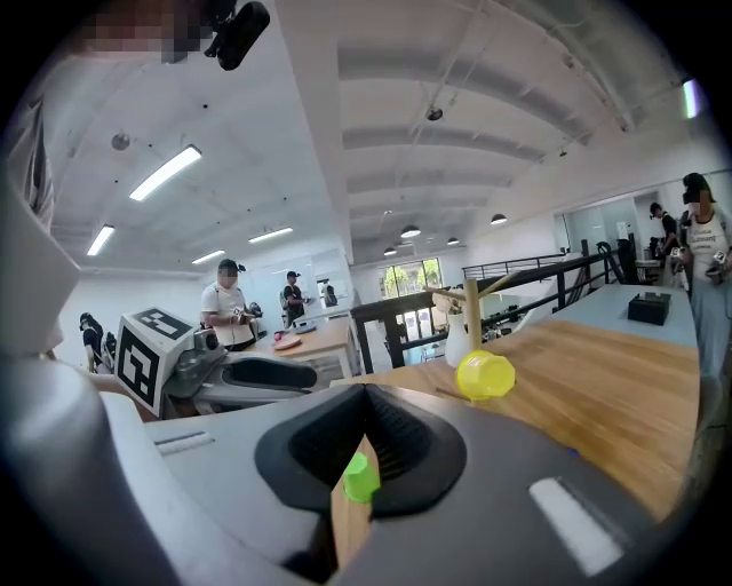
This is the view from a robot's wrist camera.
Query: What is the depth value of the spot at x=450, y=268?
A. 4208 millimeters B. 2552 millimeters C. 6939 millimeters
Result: C. 6939 millimeters
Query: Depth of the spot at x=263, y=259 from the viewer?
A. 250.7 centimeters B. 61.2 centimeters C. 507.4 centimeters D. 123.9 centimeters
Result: C. 507.4 centimeters
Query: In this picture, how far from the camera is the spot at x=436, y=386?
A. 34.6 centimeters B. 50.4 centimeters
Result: B. 50.4 centimeters
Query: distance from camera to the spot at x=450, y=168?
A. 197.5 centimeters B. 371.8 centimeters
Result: B. 371.8 centimeters
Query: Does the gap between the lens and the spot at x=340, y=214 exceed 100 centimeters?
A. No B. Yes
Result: B. Yes
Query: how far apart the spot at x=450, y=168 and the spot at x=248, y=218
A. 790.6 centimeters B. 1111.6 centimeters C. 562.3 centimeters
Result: C. 562.3 centimeters
